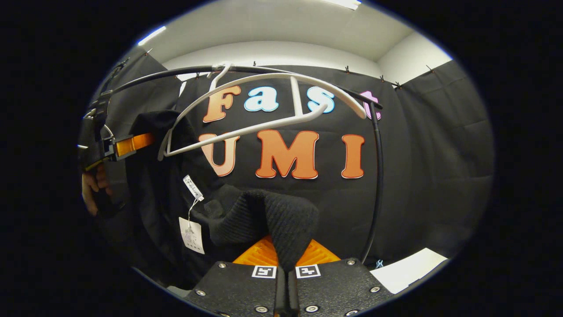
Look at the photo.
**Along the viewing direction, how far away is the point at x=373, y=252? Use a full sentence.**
The point at x=373, y=252 has a depth from the camera of 0.709 m.

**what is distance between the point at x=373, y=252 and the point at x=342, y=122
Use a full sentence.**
Going straight from the point at x=373, y=252 to the point at x=342, y=122 covers 1.167 m.

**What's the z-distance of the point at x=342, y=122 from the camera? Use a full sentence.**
Relative to the camera, the point at x=342, y=122 sits at a depth of 0.841 m.

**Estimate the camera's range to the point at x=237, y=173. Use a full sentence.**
Measured from the camera, the point at x=237, y=173 is 0.853 m away.

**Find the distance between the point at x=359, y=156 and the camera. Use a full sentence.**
The z-distance from the camera to the point at x=359, y=156 is 0.811 m.

